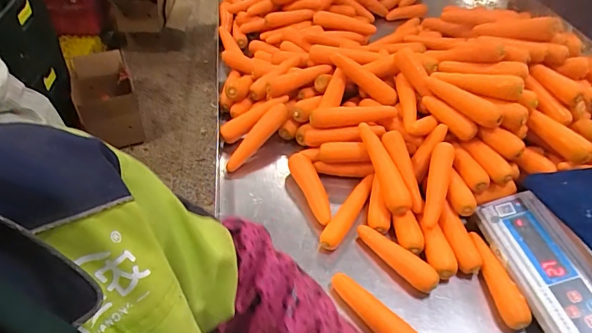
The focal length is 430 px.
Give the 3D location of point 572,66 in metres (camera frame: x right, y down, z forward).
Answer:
(0.554, -0.201, 0.856)

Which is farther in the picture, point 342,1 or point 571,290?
point 342,1

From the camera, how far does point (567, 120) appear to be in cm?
81.3

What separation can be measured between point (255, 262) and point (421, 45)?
2.629ft

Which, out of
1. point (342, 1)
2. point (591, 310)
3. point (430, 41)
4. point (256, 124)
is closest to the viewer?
point (591, 310)

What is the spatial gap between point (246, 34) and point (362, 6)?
1.211 ft

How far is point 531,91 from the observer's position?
31.64 inches

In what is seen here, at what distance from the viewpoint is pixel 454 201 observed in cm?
75.1

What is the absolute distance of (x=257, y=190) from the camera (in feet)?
2.767

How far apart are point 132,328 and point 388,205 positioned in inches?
23.01

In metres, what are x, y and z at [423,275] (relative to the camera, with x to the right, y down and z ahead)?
(0.202, 0.172, 0.677)

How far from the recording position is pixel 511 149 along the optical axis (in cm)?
77.9

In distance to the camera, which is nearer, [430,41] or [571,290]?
[571,290]

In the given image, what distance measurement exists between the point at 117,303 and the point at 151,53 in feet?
8.461

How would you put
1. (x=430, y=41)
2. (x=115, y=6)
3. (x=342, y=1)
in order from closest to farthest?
1. (x=430, y=41)
2. (x=342, y=1)
3. (x=115, y=6)

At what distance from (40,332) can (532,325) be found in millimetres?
674

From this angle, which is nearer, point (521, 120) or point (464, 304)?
point (464, 304)

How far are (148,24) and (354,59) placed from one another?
72.44 inches

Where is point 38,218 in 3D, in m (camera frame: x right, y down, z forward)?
(-0.121, 0.024, 0.201)

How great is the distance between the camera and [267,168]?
0.877 metres

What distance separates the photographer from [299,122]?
906 mm

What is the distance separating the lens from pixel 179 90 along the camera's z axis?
2380mm

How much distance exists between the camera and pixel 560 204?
2.306 ft
